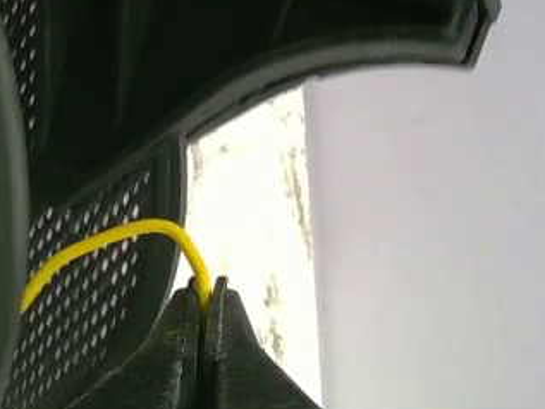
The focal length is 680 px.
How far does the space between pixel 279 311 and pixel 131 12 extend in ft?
1.575

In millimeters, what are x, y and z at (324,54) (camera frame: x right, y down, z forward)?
(11, -32, 144)

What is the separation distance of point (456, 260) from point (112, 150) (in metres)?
0.510

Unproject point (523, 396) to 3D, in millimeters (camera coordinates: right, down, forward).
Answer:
(205, 157, 558)

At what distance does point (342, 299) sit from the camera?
0.676 meters

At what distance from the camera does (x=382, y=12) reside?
134 mm

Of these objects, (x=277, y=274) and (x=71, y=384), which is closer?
(x=71, y=384)

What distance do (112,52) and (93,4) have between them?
0.013 m

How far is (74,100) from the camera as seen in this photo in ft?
0.544

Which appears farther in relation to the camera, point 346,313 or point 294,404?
point 346,313

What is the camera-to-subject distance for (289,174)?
693mm

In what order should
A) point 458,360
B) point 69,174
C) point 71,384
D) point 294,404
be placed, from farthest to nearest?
point 458,360, point 71,384, point 69,174, point 294,404

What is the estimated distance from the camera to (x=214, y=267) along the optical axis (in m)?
0.533

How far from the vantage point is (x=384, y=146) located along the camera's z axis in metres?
0.710

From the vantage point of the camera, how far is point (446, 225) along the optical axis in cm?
64.4

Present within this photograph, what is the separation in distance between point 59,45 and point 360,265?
546 millimetres

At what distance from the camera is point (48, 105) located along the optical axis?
168 millimetres

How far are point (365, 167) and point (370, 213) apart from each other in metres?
0.053

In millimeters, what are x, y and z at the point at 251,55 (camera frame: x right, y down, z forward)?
(-5, -32, 145)

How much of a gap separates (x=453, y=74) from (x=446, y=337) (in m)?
0.266

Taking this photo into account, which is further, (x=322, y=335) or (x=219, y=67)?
(x=322, y=335)

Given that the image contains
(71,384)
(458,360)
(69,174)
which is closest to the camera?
(69,174)

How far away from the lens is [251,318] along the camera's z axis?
56.5 cm
